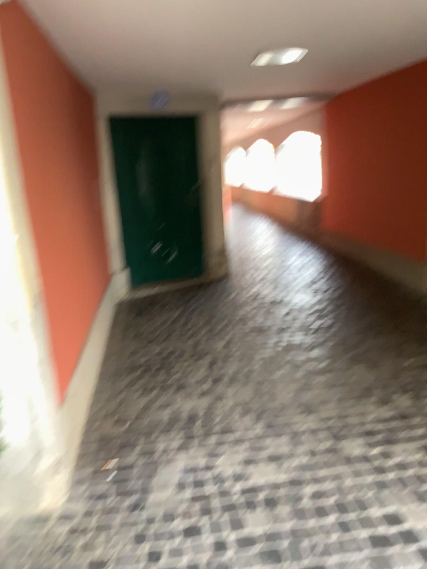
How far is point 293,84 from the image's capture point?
4.73 meters

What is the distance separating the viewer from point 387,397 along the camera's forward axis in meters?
2.79

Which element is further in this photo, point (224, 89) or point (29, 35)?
point (224, 89)

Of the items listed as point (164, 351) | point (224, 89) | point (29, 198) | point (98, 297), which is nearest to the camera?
point (29, 198)

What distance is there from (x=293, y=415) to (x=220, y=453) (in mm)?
522

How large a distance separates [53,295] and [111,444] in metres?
0.84

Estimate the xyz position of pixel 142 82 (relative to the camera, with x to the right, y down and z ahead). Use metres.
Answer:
(-0.60, -1.66, 3.94)

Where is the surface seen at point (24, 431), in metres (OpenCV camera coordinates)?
(-0.79, 0.62, 1.98)

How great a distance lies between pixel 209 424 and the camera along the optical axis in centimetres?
264

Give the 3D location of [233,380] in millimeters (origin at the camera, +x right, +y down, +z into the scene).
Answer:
(126, 642, 3141)

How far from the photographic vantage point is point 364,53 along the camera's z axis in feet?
11.9

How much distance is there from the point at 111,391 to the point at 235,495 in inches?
50.8

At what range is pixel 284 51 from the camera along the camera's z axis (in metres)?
3.44

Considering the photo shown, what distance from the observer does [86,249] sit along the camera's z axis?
3.70m

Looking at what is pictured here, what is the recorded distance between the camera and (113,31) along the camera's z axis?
2.69 metres

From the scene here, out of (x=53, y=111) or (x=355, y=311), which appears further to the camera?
(x=355, y=311)

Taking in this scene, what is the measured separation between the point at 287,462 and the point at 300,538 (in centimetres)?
46

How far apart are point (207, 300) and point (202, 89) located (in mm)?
2042

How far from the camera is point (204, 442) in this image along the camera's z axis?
8.13ft

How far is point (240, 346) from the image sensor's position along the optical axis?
3.68m

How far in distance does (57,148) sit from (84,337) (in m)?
1.23

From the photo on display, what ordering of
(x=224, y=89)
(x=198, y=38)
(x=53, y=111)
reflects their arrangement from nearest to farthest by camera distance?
(x=53, y=111) → (x=198, y=38) → (x=224, y=89)

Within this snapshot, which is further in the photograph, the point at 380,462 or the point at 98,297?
the point at 98,297
